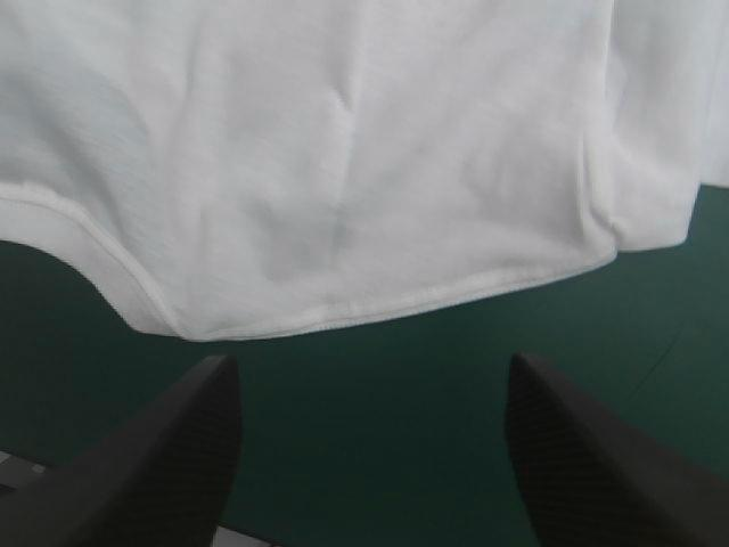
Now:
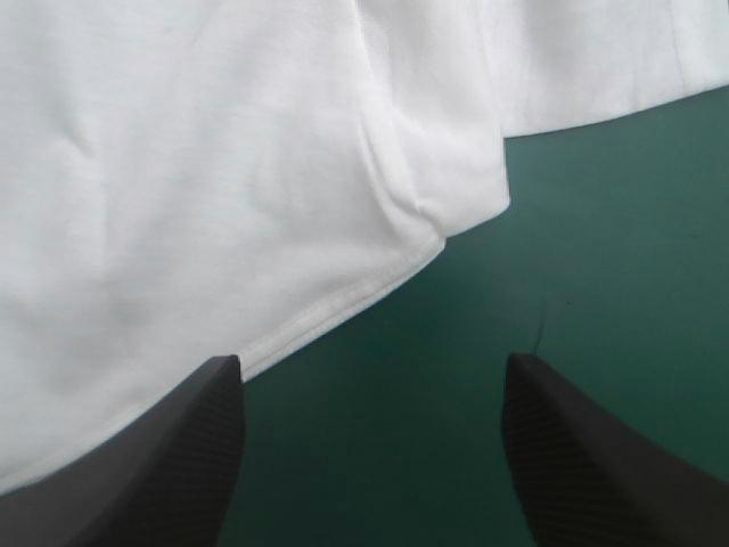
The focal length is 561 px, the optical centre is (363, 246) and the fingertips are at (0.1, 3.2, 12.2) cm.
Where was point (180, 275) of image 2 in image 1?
[390, 219]
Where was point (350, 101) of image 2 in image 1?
[577, 121]
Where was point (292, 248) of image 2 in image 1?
[486, 224]
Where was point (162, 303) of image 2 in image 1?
[369, 237]
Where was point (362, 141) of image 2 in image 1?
[580, 157]
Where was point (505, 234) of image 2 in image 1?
[663, 262]
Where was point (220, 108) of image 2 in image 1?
[463, 98]
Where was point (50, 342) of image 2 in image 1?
[281, 242]
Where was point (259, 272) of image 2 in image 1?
[451, 235]
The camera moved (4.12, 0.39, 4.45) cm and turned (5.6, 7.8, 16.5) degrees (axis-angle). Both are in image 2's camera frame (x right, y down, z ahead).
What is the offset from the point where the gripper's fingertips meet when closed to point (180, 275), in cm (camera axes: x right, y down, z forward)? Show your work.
Match in image 1: (390, 219)
Lens distortion: small
Corrected for the turn = (390, 219) rotated by (-5.6, -7.8, -16.5) degrees = (314, 278)
Disparity in x = 314 - 180 = 134 px
Pixels from centre = 314 - 363 = -49 px
Depth = (focal length × move right - pixels from centre × move ahead) / disparity = (561 × 4.12 - (-49) × 4.45) / 134 = (2311.32 - (-218.05)) / 134 = 2529.37 / 134 = 18.9 cm
Right of the camera = (x - centre x) × depth / focal length = (180 - 363) × 18.9 / 561 = -6.2 cm
Down from the camera = (y - centre y) × depth / focal length = (275 - 246) × 18.9 / 561 = 1.0 cm
Offset = (right, down, depth) - fingertips = (-6.2, 1.0, 18.9) - (0.1, 3.2, 12.2) = (-6.3, -2.2, 6.7) cm
Between the fingers? no
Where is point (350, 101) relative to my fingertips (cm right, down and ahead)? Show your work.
Match in image 1: (577, 121)
Lens distortion: small
Corrected for the turn = (577, 121) rotated by (-5.6, -7.8, -16.5) degrees = (457, 139)
Disparity in x = 457 - 350 = 107 px
Pixels from centre = 457 - 363 = 94 px
Depth = (focal length × move right - pixels from centre × move ahead) / disparity = (561 × 4.12 - 94 × 4.45) / 107 = (2311.32 - 418.3) / 107 = 1893.02 / 107 = 17.7 cm
Right of the camera = (x - centre x) × depth / focal length = (350 - 363) × 17.7 / 561 = -0.4 cm
Down from the camera = (y - centre y) × depth / focal length = (101 - 246) × 17.7 / 561 = -4.6 cm
Offset = (right, down, depth) - fingertips = (-0.4, -4.6, 17.7) - (0.1, 3.2, 12.2) = (-0.5, -7.8, 5.5) cm
Between the fingers? no
